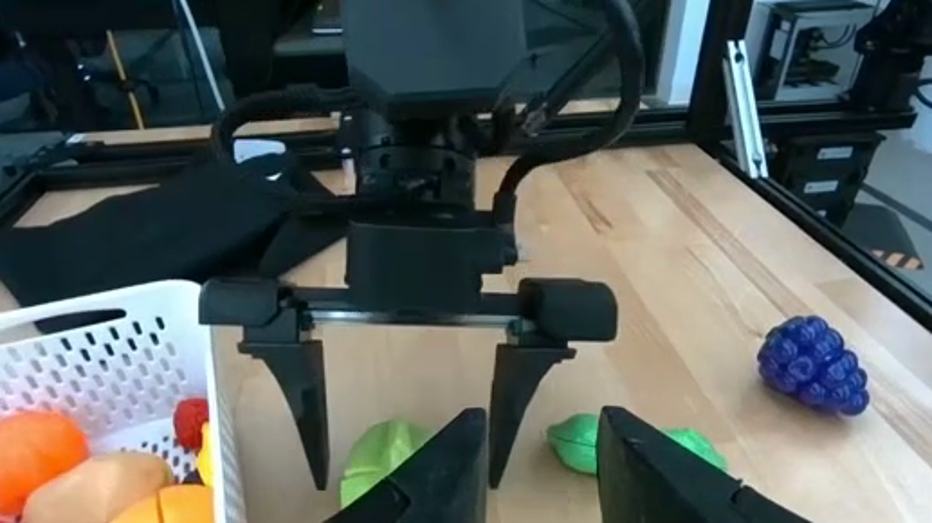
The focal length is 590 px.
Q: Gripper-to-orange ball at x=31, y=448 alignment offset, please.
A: 22.9 cm to the left and 9.2 cm down
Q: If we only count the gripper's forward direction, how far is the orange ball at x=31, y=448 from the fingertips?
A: 14.4 cm
